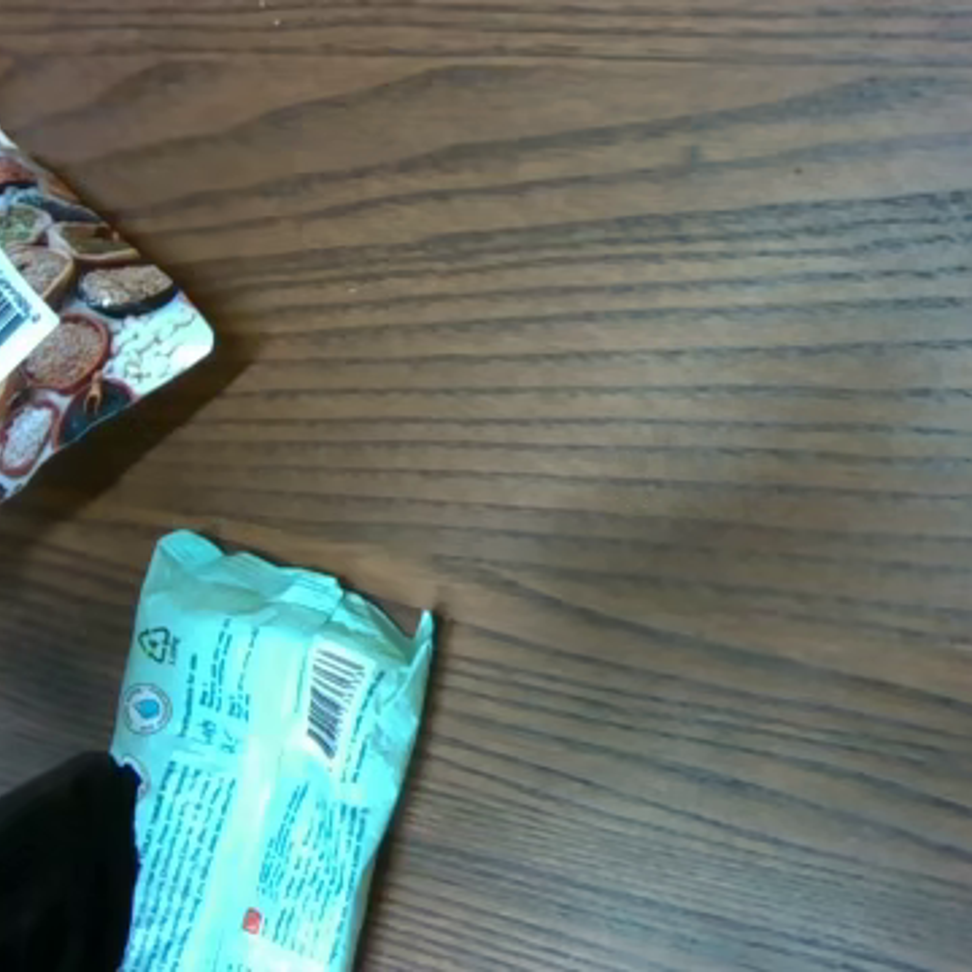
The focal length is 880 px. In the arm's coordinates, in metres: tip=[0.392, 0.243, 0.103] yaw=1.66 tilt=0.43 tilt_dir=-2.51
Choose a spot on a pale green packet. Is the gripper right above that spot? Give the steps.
Pale green packet: at (271, 697)
Going straight down, the gripper lands at: (709, 605)
Offset right in the image ≈ -0.102 m
Offset up in the image ≈ -0.024 m
Image right, in the arm's axes = (cos(yaw), sin(yaw)) = (cos(1.66), sin(1.66)) = (-0.089, 0.996)
Image up, in the arm's axes = (-sin(yaw), cos(yaw)) = (-0.996, -0.089)
Move = offset right × image right + offset up × image up = -0.102 × (-0.089, 0.996) + (-0.024) × (-0.996, -0.089) = (0.033, -0.099) m
Target = tip + move = (0.392, 0.243) + (0.033, -0.099) = (0.425, 0.144) m
Distance to move = √(0.033² + (-0.099)²) = 0.104 m
Lined up (within 0.02 m)? 0.104 ≥ 0.02, so no
